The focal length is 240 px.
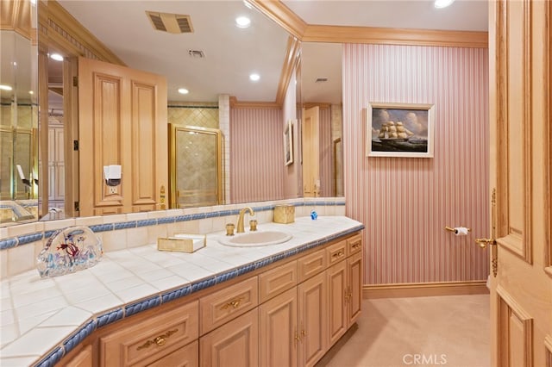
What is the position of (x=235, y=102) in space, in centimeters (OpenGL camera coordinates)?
(-31, 61, -182)

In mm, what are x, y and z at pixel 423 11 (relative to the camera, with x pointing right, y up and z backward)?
(1328, 1545, -2158)

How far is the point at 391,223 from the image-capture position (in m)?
2.47

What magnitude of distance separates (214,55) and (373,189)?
1876 mm

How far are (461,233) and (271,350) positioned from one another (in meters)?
1.71

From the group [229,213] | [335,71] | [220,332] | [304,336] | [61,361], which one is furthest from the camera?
[335,71]

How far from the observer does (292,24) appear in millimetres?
2158

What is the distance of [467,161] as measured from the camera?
2510 mm

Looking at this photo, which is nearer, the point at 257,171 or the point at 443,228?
the point at 257,171

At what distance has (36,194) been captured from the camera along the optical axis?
1087mm

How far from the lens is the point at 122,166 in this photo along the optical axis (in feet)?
4.40

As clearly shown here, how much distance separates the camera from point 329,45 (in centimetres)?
240

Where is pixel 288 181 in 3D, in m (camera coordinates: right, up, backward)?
(0.12, 0.02, -2.25)

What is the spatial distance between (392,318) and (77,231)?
2.40 metres

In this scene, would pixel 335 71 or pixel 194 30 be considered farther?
pixel 335 71

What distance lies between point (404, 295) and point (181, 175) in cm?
246

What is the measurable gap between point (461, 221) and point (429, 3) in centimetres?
209

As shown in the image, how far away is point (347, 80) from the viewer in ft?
7.95

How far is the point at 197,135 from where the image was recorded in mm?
1613

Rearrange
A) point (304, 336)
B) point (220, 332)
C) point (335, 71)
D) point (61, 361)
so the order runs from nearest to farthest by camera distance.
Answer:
point (61, 361) < point (220, 332) < point (304, 336) < point (335, 71)

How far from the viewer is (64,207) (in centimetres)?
117

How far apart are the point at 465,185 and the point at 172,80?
2.89 meters

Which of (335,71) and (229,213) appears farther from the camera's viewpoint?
(335,71)
